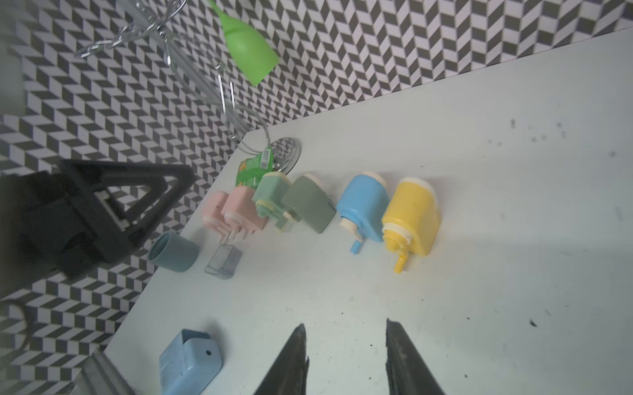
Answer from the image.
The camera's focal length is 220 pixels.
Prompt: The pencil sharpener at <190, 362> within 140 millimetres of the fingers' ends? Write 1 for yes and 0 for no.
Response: 0

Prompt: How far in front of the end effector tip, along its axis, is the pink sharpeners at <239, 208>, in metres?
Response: 0.340 metres

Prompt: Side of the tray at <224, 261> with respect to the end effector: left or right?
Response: Left

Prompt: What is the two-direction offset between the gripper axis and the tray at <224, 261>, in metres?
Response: 0.211 metres left, then 0.211 metres down

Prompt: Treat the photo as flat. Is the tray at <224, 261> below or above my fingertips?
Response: Above

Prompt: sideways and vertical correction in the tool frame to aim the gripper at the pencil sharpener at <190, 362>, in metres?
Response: 0.191 metres left, then 0.232 metres down

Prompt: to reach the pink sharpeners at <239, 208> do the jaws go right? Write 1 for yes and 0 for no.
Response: 0

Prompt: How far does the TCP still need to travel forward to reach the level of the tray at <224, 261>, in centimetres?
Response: 28.6 centimetres

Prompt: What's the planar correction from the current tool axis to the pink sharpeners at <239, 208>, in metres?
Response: 0.184 metres left, then 0.127 metres down

